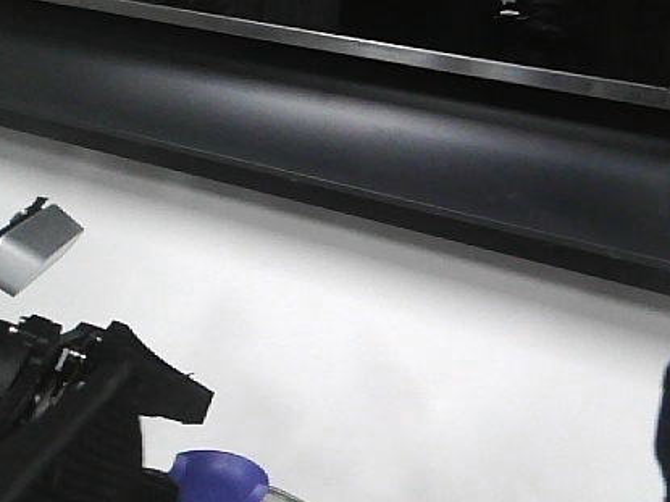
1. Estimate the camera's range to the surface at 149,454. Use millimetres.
803
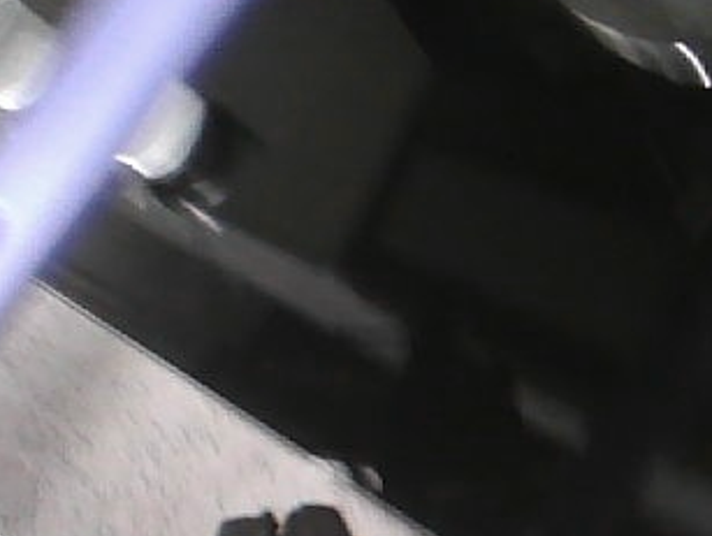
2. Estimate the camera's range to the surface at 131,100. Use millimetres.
234
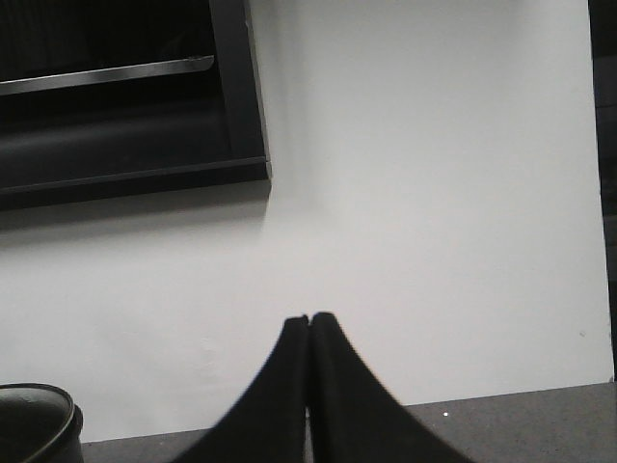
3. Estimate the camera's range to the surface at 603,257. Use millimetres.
605
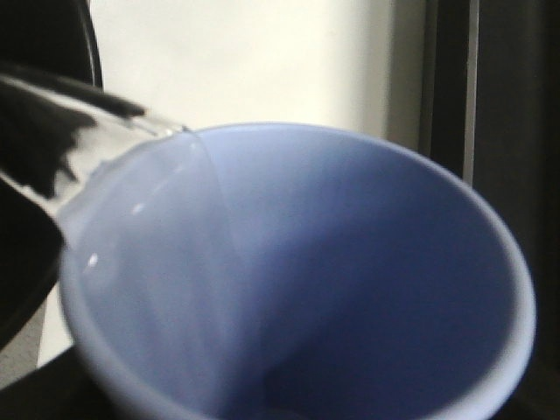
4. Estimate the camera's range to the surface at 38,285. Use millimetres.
162
